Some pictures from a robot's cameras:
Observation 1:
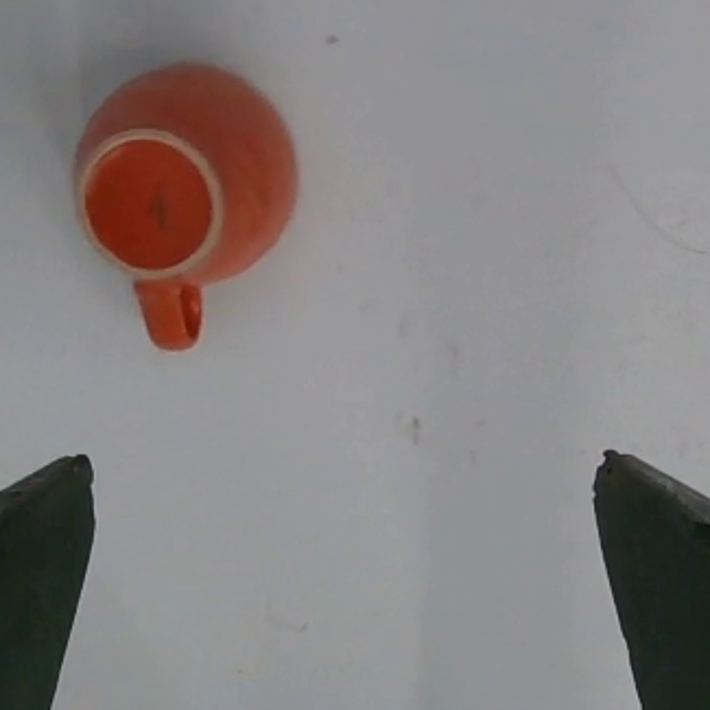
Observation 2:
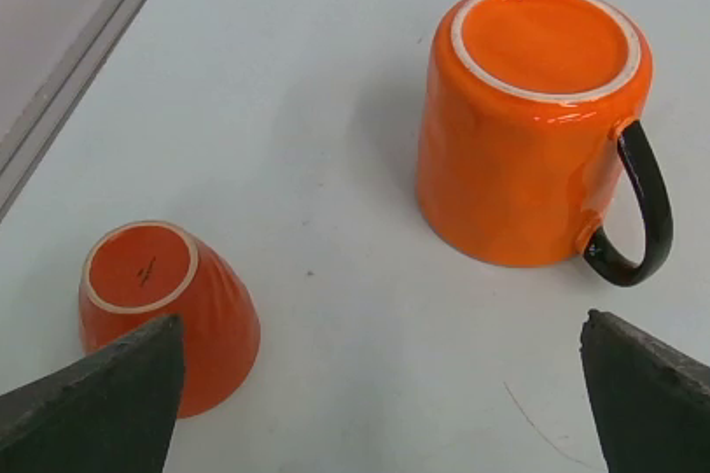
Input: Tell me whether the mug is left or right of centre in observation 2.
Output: right
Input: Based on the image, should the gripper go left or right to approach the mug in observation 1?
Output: left
